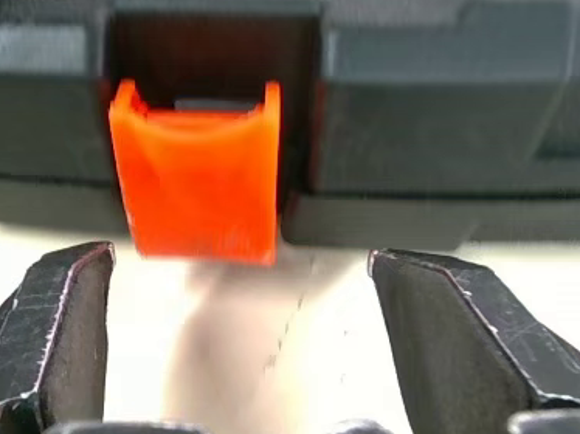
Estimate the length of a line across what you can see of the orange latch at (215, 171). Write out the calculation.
True size ≈ 2.6 cm
Edges: (117, 170), (278, 173)
Size in pixels = sqrt((278 - 117)^2 + (173 - 170)^2) = 161 px
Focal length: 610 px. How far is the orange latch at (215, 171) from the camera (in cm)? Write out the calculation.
Depth = focal length * true size / size in pixels = 610 * 2.6 / 161 = 9.9 cm
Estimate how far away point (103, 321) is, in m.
0.109
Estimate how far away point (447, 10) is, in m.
0.091
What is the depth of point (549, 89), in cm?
8.9
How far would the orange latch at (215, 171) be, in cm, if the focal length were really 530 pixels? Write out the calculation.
Depth = focal length * true size / size in pixels = 530 * 2.6 / 161 = 8.6 cm
